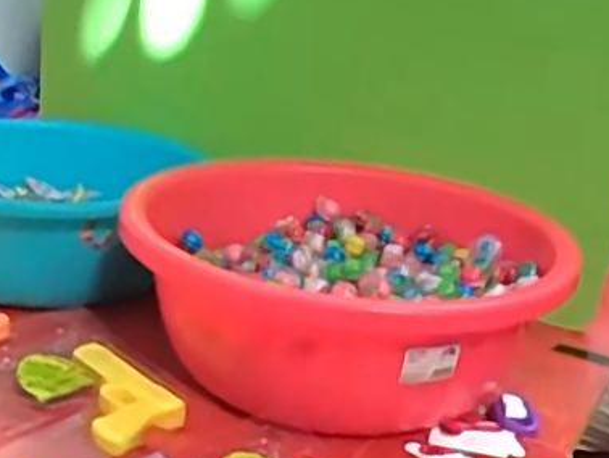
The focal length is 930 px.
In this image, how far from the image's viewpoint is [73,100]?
39.28 inches

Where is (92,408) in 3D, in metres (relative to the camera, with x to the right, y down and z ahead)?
(-0.133, 0.113, 0.591)

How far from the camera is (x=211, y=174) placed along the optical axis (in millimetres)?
794

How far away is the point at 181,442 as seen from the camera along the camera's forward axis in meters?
0.59

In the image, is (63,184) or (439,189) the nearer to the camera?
(439,189)

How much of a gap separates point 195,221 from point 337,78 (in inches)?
12.14

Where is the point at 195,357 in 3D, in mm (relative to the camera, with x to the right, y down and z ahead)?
(-71, 84, 616)

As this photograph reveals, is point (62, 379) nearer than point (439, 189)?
Yes

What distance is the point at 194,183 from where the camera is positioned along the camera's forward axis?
0.78 meters

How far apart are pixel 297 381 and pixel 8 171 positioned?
1.535 feet

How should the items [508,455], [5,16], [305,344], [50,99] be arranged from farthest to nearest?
1. [5,16]
2. [50,99]
3. [508,455]
4. [305,344]

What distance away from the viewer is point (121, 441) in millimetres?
555

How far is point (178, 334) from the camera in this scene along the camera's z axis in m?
0.62

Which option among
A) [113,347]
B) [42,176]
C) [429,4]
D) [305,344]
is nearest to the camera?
[305,344]

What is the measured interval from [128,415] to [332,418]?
12.7cm

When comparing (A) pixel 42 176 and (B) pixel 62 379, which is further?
(A) pixel 42 176

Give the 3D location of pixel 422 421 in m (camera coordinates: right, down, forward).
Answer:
(0.078, 0.128, 0.610)

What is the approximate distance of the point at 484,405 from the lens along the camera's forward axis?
0.65m

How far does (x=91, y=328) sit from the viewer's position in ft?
2.24

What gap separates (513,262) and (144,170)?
40.1 centimetres

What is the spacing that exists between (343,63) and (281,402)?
50.6cm

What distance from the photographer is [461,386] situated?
2.037 ft
